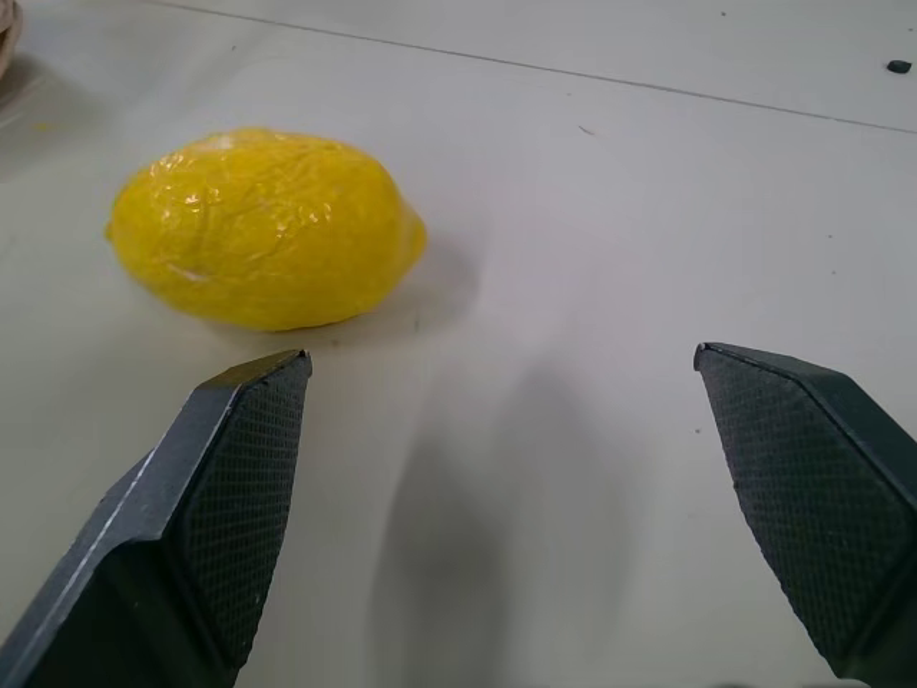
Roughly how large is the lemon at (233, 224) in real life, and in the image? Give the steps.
Physical span ≈ 7.8 cm
Edge pixels: (112, 206), (422, 254)
Apparent span = sqrt((422 - 112)^2 + (254 - 206)^2) = 314 px
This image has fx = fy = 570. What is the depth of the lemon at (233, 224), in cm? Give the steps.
Distance = focal length * physical span / apparent span = 570 * 7.8 / 314 = 14.2 cm
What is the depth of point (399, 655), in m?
0.108
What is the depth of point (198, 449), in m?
0.064
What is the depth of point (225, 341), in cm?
15.5
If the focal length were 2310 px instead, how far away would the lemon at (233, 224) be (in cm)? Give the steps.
Distance = focal length * physical span / apparent span = 2310 * 7.8 / 314 = 57.4 cm
